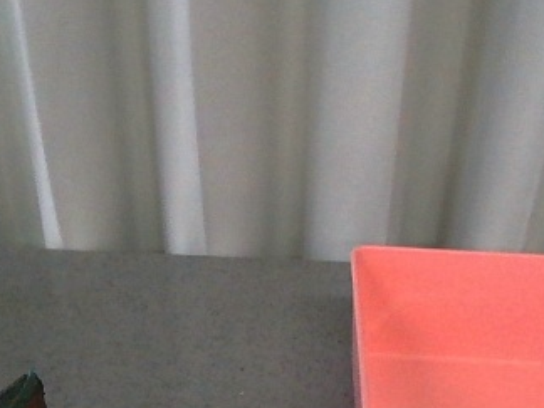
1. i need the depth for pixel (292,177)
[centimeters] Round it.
72 cm
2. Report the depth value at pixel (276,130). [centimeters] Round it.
69 cm
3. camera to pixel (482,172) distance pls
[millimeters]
668 mm
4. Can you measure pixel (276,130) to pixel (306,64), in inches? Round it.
3 in
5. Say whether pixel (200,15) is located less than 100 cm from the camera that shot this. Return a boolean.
True
